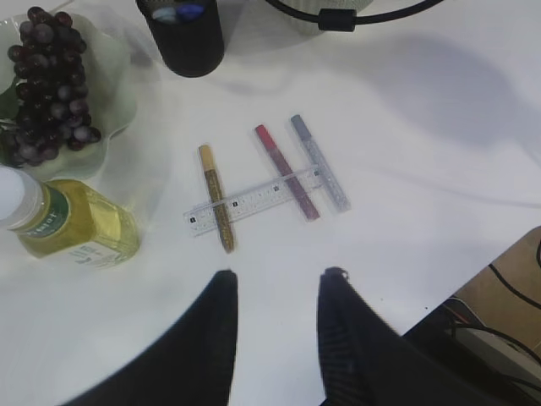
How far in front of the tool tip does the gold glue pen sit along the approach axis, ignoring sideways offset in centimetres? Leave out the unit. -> 36.4
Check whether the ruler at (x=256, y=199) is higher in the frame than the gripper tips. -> yes
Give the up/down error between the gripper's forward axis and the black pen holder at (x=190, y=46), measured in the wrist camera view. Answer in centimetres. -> 5.4 up
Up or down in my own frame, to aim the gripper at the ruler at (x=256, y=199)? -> down
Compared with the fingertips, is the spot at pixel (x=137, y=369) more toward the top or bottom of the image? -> bottom
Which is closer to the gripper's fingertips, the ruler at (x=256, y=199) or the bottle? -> bottle
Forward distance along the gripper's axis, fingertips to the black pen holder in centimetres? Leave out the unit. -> 38.5
